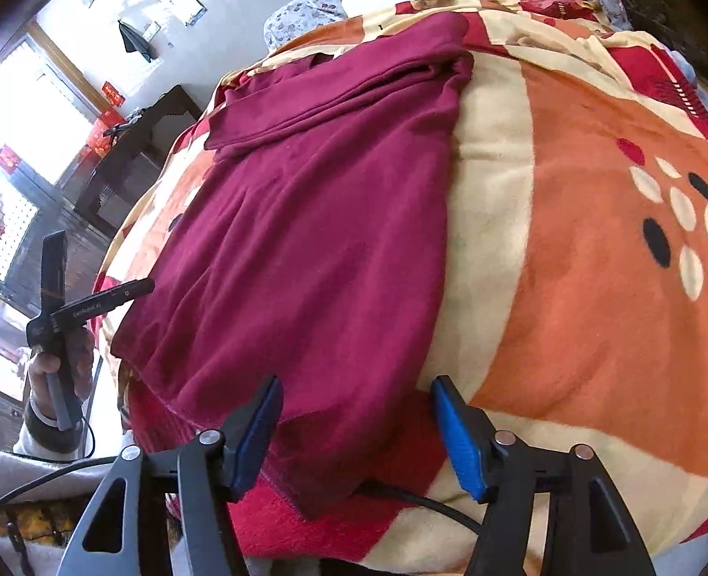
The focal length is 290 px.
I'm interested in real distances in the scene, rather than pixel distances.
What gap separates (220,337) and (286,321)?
0.061 meters

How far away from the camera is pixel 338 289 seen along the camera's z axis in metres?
0.162

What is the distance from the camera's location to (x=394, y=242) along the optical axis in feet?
0.516

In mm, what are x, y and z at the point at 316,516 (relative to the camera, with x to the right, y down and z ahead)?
(-17, 100, 97)

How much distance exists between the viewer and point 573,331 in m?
0.099

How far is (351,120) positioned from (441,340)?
7.78 inches

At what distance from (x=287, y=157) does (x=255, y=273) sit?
0.451 feet

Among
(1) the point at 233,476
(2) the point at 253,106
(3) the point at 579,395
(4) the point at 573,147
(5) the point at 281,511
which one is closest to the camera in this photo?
(1) the point at 233,476

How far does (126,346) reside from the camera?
0.236 meters

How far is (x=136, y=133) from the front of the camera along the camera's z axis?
1.203m

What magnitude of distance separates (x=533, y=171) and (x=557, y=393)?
134 mm

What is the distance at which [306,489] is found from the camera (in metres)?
0.099

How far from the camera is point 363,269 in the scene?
16.0 centimetres

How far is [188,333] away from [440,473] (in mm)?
204

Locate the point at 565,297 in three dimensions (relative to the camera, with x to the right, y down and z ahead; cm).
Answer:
(9.8, 0.3, 10.7)

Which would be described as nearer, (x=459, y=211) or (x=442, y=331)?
(x=442, y=331)

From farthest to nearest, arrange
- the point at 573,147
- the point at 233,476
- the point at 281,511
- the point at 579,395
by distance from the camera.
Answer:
the point at 573,147
the point at 281,511
the point at 579,395
the point at 233,476

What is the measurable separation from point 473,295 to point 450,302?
12 mm

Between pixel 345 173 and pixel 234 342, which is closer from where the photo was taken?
pixel 234 342

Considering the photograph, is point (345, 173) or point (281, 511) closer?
point (281, 511)

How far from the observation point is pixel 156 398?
0.651 feet

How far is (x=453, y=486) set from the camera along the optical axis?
91mm

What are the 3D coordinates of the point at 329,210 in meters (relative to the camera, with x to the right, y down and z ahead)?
(-0.017, -0.053, 0.194)
